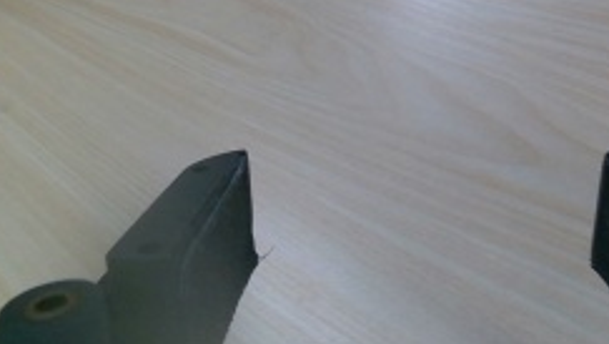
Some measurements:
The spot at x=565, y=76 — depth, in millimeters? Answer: About 191 mm.
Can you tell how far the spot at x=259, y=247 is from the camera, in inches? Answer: Estimated at 6.9 in.
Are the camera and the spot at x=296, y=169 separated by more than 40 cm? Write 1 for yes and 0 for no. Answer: 0
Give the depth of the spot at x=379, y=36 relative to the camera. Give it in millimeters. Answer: About 230 mm.
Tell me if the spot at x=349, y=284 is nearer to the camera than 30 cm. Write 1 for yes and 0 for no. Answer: 1
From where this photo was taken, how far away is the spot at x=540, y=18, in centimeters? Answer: The spot at x=540, y=18 sits about 21.5 cm away.
